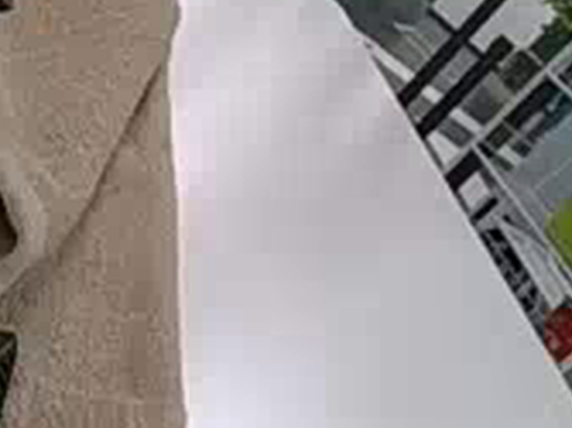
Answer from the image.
- spatial distance pixel (152, 289) to pixel (446, 326) (centimeters): 24.8
- pixel (166, 279) distance from pixel (159, 25) (centimeters): 15.1
- pixel (159, 25) depth estimate (centimeters): 35.6
